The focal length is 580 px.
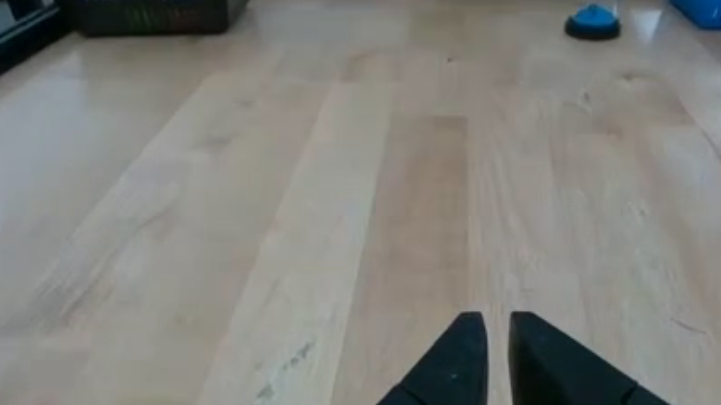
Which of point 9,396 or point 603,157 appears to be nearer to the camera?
point 9,396

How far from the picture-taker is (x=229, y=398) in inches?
7.99

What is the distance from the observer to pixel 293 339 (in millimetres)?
223

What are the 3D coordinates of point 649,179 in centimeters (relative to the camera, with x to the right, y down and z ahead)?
(15.1, -1.3, 28.9)

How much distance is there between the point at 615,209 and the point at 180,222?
211 millimetres

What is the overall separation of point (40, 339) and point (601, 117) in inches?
12.23

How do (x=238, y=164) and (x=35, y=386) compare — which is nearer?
(x=35, y=386)

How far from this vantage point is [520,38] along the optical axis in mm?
467

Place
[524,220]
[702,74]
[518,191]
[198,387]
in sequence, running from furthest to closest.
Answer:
[702,74] → [518,191] → [524,220] → [198,387]

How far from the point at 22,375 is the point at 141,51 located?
0.33 metres

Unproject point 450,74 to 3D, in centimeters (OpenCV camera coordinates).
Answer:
(6.5, -9.2, 41.9)

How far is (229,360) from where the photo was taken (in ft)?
0.71

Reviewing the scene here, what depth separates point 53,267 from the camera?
0.27 meters

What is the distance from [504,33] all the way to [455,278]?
30.6 cm

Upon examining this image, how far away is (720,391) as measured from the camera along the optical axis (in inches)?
7.12

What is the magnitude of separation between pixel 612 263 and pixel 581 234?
2.3 cm

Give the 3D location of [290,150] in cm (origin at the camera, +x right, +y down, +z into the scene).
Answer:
(-3.9, -2.9, 34.4)

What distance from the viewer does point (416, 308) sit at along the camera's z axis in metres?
0.23

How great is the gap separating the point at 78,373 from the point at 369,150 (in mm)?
182

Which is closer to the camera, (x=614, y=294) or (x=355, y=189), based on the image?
(x=614, y=294)

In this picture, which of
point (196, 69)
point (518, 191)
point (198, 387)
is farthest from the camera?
point (196, 69)

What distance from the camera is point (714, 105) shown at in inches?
13.74

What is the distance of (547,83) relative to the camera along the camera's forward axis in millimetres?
393
